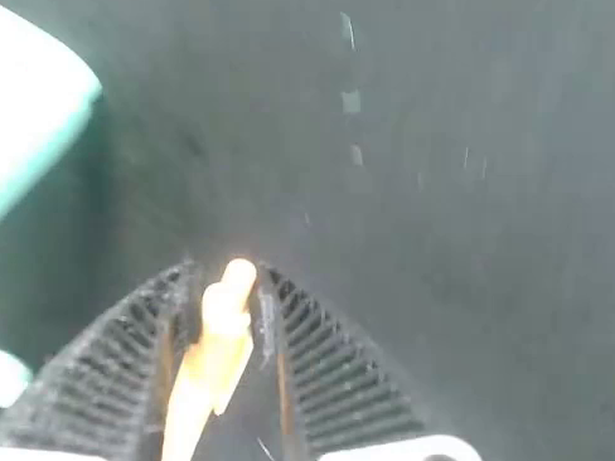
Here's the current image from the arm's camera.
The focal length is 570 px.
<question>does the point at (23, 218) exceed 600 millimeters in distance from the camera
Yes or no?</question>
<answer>No</answer>
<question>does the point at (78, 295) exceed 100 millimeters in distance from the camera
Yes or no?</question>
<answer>Yes</answer>
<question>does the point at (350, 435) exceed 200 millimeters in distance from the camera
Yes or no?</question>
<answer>No</answer>
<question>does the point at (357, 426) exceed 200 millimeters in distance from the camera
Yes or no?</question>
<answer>No</answer>
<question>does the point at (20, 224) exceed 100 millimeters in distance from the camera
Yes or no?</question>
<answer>Yes</answer>
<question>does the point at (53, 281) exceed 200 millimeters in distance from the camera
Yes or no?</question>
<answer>Yes</answer>
